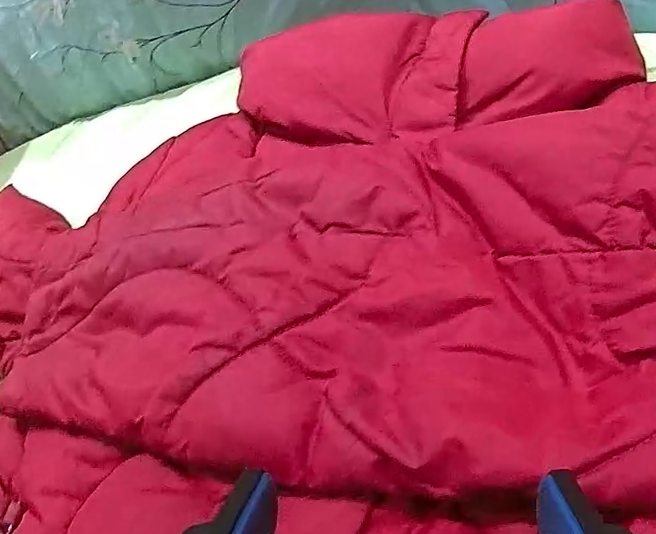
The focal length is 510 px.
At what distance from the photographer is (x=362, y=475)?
0.499 ft

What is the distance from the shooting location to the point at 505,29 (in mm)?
268

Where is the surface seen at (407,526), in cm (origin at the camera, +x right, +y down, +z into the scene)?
(2.5, 8.5, 15.1)

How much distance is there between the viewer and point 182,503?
0.580 feet

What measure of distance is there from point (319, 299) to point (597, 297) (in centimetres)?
10.4

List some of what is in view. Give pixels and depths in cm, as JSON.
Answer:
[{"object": "red quilted jacket", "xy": [435, 307], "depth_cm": 18.0}]

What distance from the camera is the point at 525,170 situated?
0.625 ft

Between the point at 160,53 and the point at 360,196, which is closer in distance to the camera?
the point at 360,196

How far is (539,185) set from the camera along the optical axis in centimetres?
18.6

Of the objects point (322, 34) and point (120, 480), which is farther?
point (322, 34)

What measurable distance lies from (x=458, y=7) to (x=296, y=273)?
282 mm

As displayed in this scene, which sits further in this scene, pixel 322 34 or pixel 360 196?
pixel 322 34

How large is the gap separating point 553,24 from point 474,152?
0.397ft

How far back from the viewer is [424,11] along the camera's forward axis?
1.205 ft

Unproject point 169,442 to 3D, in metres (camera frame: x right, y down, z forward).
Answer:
(-0.064, 0.066, 0.184)

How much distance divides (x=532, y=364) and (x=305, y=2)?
35.6 cm

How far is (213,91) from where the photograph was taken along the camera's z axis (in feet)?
1.483

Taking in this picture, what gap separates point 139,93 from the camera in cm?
52.2
